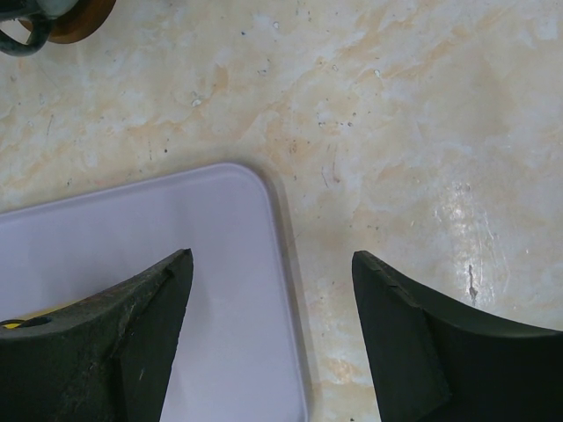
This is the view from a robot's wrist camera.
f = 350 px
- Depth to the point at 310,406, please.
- approx. 256 millimetres
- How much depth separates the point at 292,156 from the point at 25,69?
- approx. 57 millimetres
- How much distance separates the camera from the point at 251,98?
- approx. 261 millimetres
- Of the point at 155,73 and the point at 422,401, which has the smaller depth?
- the point at 422,401
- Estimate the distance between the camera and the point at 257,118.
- approx. 260 millimetres
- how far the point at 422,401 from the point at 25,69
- approx. 395 millimetres
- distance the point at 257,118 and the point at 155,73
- approx. 97 millimetres
